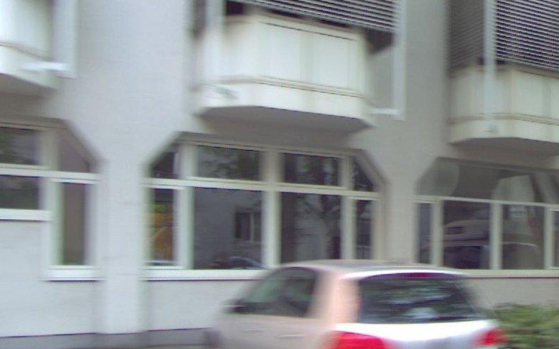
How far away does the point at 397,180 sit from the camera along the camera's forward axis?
12.0 m

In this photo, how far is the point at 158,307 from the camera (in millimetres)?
10537

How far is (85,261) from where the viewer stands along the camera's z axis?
33.7 ft

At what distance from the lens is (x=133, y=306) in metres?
10.2

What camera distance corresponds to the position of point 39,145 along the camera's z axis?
33.5 feet

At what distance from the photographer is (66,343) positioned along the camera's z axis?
10.0m

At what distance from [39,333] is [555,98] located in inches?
363

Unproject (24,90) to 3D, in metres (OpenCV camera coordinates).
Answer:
(-3.32, -1.03, 9.91)

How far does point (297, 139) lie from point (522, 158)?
4.82 meters

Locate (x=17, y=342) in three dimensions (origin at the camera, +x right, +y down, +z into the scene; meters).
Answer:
(-3.52, 2.21, 9.82)

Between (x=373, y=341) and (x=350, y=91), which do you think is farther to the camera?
(x=350, y=91)

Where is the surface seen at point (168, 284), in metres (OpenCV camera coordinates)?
(-1.65, 1.60, 10.64)

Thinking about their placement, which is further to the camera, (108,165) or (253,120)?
(253,120)

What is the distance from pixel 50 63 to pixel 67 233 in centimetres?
377

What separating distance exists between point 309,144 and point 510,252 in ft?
20.2

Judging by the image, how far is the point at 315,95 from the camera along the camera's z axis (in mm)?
10250

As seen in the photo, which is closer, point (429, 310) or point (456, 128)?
point (429, 310)

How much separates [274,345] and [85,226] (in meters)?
5.21

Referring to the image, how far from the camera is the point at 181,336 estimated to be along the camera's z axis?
10.6 meters

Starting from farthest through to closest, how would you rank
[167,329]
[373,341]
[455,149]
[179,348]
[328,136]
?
1. [455,149]
2. [328,136]
3. [167,329]
4. [179,348]
5. [373,341]

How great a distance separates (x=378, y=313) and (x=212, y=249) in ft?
52.1

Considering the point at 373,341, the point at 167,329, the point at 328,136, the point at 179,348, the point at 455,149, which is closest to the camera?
the point at 373,341

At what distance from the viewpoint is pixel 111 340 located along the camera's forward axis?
32.8 ft
